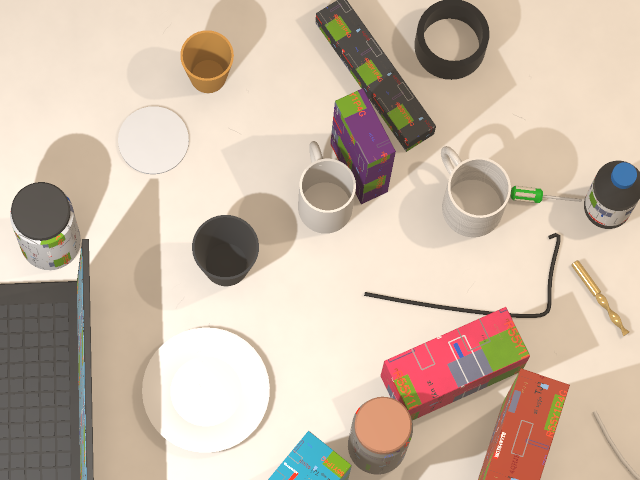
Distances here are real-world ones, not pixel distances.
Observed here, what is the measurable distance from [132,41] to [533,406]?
741mm

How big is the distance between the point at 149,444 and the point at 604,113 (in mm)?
727

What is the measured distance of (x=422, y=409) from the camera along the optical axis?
2785mm

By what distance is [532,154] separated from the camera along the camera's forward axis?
2.931m

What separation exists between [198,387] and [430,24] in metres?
0.568

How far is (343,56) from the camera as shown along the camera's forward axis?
293.6cm

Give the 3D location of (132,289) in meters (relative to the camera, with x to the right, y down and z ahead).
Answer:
(-0.237, 0.062, 2.868)

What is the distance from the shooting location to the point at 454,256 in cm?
289.2

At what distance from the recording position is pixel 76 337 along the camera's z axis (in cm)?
283.7

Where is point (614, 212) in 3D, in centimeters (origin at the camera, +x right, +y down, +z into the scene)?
(36.7, -3.4, 283.4)

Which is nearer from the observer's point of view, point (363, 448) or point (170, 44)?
point (363, 448)

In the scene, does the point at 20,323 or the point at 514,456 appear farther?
the point at 20,323

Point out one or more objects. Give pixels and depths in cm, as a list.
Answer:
- jar (380,435): 268.1 cm
- cup (225,249): 288.1 cm

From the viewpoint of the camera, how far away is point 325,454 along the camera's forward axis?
8.832 ft

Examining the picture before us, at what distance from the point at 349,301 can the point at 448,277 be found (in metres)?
0.130

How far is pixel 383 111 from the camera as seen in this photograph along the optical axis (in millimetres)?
2911

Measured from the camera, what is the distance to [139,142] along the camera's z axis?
2.916 meters
